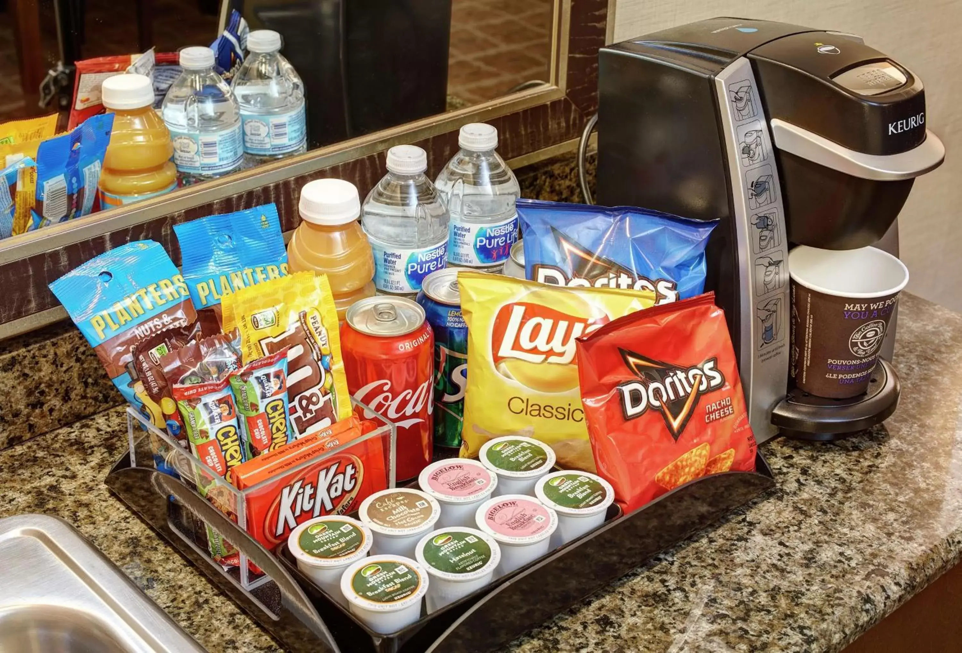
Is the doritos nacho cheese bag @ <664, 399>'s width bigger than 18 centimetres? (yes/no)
no
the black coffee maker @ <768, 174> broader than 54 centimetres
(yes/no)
no
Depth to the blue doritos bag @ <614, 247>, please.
106.4 centimetres
